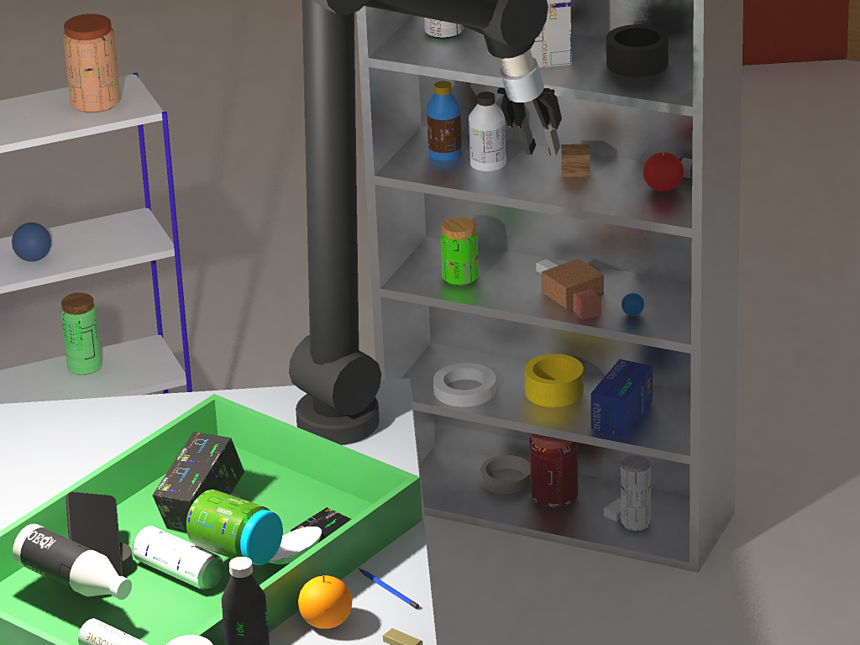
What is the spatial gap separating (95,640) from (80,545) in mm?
151

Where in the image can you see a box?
(196,476)

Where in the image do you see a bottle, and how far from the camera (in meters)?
[244, 606], 3.941 meters

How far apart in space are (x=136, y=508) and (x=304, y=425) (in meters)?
0.303

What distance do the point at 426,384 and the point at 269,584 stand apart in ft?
4.442

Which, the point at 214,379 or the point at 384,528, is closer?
the point at 384,528

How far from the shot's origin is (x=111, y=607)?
4.178 metres

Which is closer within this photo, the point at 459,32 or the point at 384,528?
the point at 384,528

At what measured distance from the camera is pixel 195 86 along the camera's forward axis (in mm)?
7077

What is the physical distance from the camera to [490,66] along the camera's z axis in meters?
4.987

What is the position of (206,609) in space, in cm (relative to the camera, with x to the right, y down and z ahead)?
(-31.2, 40.0, 416.6)

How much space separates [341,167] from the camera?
4334 millimetres

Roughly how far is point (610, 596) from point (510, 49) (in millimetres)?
1173

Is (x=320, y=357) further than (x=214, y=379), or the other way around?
(x=214, y=379)

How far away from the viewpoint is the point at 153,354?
5453mm

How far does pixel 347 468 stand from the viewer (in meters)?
4.384

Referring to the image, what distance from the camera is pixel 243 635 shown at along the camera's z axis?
3.961 m

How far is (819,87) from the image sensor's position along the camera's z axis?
22.793 feet

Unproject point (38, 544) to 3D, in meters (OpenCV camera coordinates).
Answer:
(-0.543, 0.308, 4.145)
